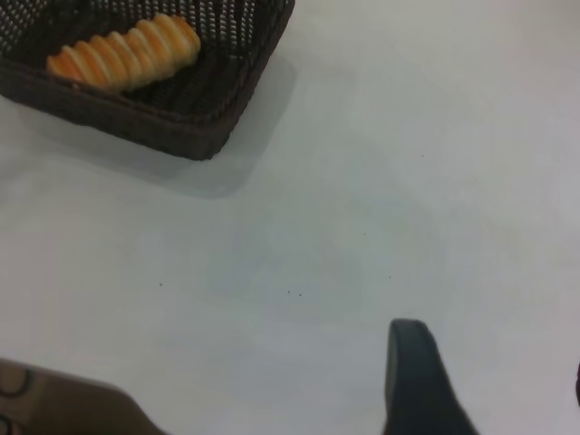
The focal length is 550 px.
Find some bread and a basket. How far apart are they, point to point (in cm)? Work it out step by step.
Bread: at (122, 54), depth ~ 52.3 cm
Basket: at (191, 123), depth ~ 45.8 cm
Offset in the image plane ~ 10.7 cm
Depth offset = 52.3 - 45.8 = 6.5 cm
Straight-line distance = sqrt(offset in the image plane**2 + depth offset**2) = sqrt(10.7**2 + 6.5**2) = 12.5 cm
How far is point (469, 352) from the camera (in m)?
0.44
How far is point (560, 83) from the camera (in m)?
0.59
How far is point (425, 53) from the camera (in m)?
0.61
